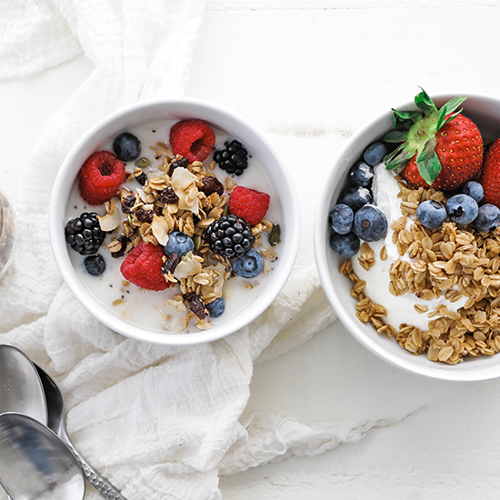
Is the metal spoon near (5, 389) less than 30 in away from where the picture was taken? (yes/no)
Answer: yes
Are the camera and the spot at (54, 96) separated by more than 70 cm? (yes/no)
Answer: no
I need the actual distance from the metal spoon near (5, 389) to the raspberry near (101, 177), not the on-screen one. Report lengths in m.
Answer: 0.149 m
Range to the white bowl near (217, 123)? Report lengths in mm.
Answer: 479 mm
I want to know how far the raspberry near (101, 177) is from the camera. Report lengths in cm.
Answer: 46.4 cm
